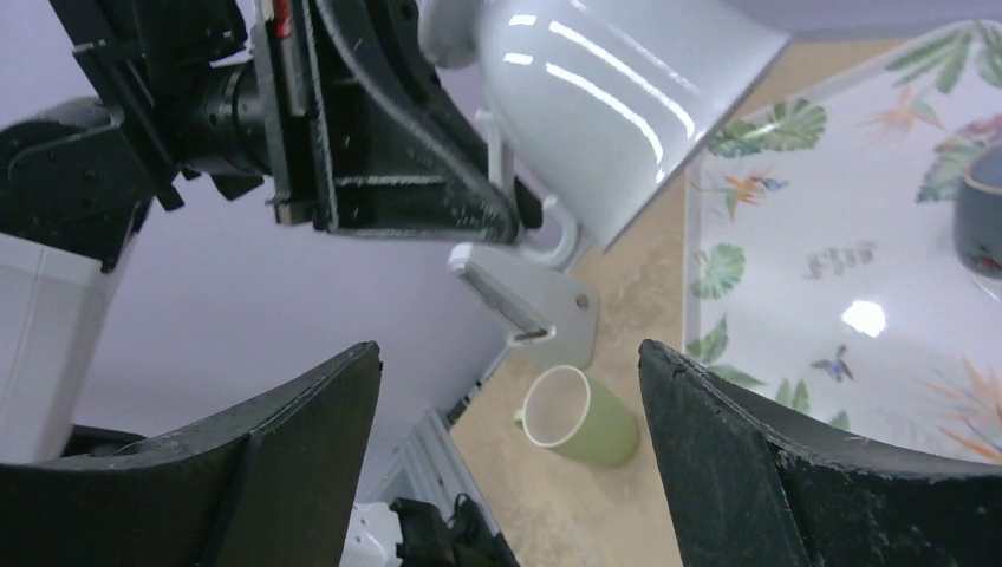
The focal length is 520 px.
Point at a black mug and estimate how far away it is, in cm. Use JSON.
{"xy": [975, 209], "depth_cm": 34.2}
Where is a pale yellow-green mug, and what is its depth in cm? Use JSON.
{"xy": [599, 436], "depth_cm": 47.9}
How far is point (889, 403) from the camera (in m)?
0.38
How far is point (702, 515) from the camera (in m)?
0.10
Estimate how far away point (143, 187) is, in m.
0.24
